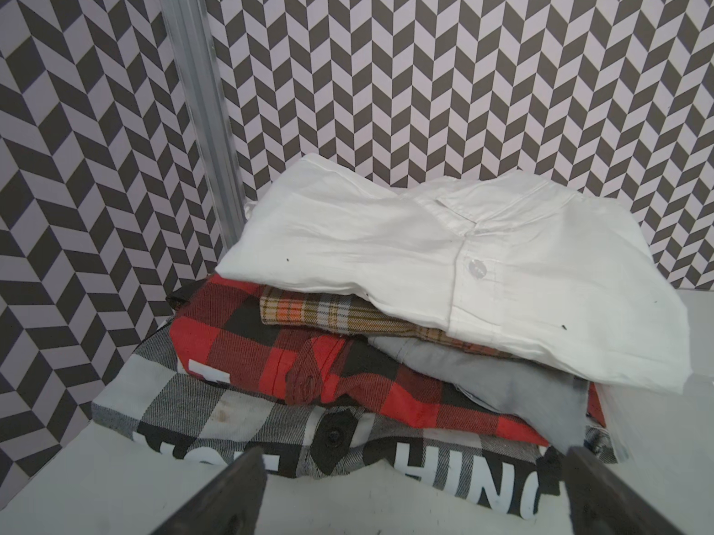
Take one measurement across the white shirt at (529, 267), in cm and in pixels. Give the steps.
Actual size ≈ 27.0 cm
Opposite edges: (265, 194), (685, 311)
Size in the image = √((685 − 265)² + (311 − 194)²) = 436 px
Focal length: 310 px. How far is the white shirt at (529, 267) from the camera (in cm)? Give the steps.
Depth = focal length × actual size / size in the image = 310 × 27.0 / 436 = 19.2 cm
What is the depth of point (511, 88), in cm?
37.4
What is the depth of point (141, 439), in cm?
19.9
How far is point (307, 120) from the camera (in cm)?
40.0
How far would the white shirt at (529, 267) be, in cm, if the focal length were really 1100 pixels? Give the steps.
Depth = focal length × actual size / size in the image = 1100 × 27.0 / 436 = 68.1 cm
